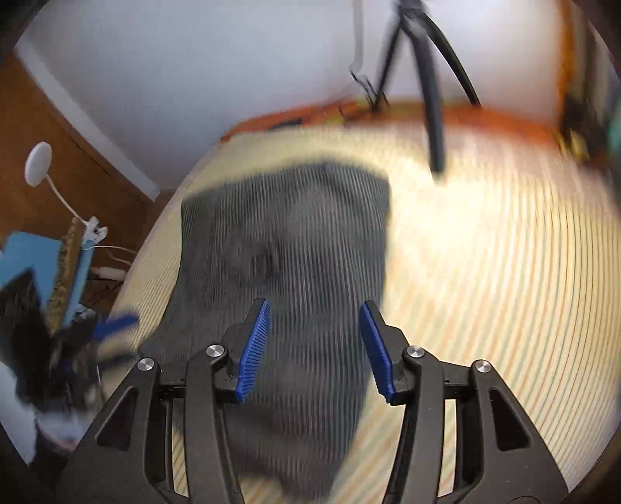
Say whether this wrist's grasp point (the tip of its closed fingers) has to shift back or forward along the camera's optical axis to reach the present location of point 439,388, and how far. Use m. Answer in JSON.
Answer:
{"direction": "back", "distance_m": 0.074}

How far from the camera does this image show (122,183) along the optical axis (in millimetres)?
1097

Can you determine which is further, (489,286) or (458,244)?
(458,244)

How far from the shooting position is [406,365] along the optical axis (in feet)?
0.234

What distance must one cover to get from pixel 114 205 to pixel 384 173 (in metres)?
1.497

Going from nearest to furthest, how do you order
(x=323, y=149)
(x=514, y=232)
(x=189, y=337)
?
(x=514, y=232) → (x=189, y=337) → (x=323, y=149)

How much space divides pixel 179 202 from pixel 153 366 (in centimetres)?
39.2

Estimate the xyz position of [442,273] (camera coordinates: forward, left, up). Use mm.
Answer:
(154, -95, -20)

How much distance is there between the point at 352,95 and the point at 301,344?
36.6cm

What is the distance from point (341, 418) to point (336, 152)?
257 millimetres

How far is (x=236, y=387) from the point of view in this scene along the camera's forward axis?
0.062m

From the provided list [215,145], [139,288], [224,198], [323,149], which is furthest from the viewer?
[215,145]

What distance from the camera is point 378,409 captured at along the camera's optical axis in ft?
0.411

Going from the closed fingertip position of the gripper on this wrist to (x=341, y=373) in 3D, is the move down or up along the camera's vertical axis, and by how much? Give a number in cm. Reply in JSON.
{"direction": "down", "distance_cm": 3.6}

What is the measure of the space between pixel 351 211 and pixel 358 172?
0.036m

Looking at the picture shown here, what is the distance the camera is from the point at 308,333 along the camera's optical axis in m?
0.139

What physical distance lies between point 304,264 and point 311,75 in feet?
1.109

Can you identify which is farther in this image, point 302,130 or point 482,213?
point 302,130

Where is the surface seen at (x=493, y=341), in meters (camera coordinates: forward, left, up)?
(0.115, -0.122, -0.064)

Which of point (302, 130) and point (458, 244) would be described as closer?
point (458, 244)

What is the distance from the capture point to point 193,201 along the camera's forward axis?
222 mm

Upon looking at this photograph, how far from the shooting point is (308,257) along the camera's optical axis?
0.518ft

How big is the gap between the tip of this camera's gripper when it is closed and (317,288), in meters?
0.023

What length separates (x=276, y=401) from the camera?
0.122 m

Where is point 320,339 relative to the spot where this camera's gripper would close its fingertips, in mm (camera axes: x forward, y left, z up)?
(6, -5, -19)

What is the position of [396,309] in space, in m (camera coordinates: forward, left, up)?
(0.156, -0.060, -0.044)

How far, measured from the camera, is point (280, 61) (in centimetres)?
31.3
